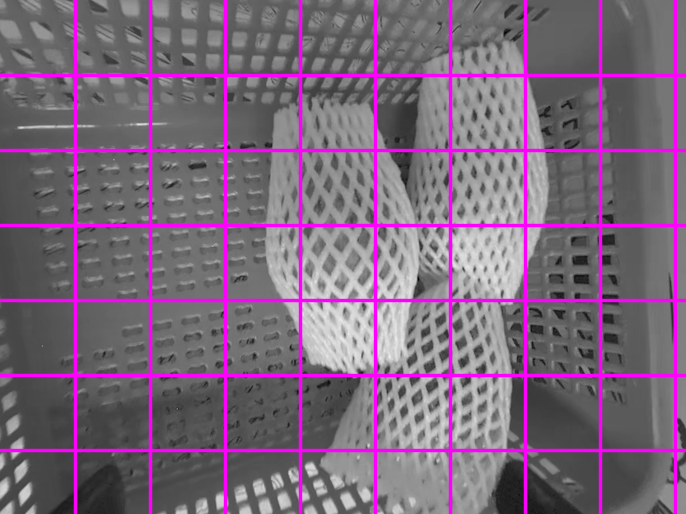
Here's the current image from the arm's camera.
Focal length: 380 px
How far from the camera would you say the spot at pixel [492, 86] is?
That's 20.6 centimetres.

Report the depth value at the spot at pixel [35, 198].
17.8 centimetres, roughly.

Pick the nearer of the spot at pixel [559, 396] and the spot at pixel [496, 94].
Should be the spot at pixel [496, 94].

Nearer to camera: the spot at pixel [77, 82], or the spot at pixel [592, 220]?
The spot at pixel [77, 82] is closest.

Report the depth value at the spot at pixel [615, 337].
Roughly 23.0 centimetres from the viewpoint.

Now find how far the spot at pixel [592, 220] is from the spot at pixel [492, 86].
roughly 9.4 centimetres

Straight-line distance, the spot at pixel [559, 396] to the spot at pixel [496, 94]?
About 17.7 centimetres, straight-line.

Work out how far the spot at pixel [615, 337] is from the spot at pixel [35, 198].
32.0 centimetres

